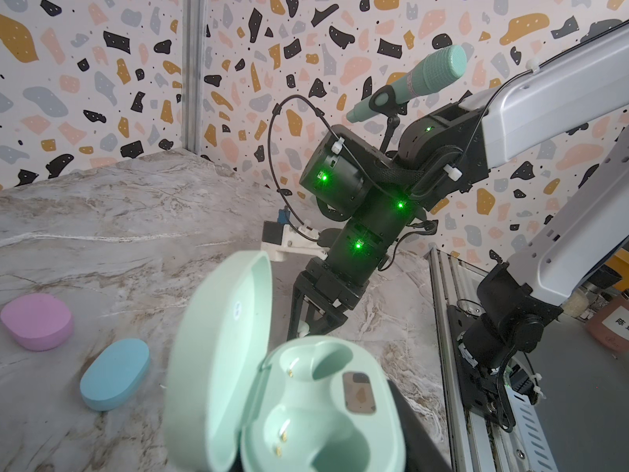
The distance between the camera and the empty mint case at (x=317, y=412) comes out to 6.7 cm.
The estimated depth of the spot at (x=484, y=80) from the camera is 54.5 cm.
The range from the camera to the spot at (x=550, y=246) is 31.1 cm.
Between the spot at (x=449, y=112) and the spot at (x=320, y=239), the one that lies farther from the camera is the spot at (x=320, y=239).
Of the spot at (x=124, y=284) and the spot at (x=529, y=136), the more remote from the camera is the spot at (x=124, y=284).
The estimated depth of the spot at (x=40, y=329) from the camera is 25.3 cm.
